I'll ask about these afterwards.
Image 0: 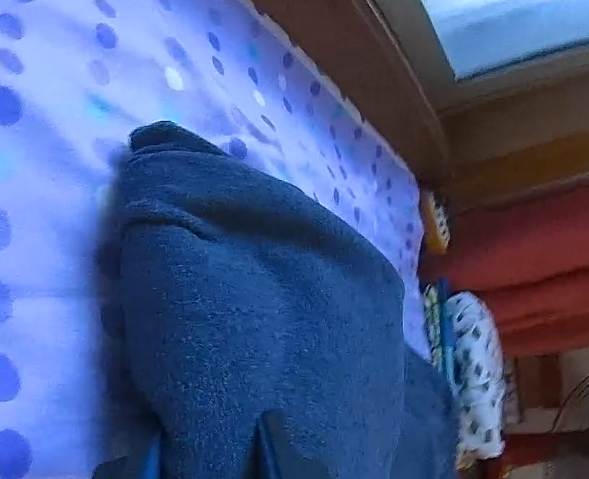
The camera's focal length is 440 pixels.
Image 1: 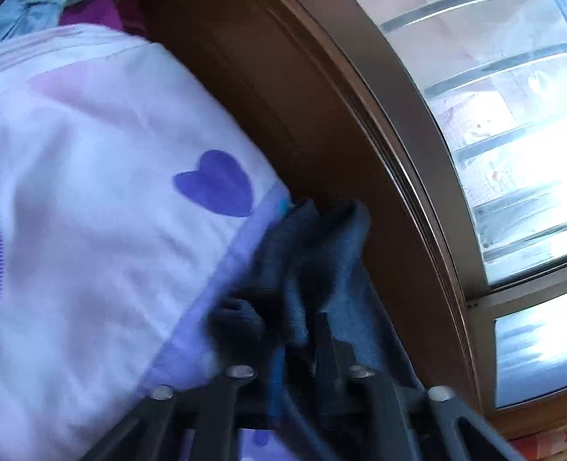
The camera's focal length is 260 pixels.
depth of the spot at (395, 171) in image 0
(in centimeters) 49.2 cm
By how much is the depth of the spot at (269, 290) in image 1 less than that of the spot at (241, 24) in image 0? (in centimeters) 15.2 cm
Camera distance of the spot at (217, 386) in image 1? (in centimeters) 6.8 cm
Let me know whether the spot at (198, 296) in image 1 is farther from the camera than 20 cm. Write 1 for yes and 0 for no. 0
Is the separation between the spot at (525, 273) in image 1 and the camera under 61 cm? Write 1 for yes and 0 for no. 1
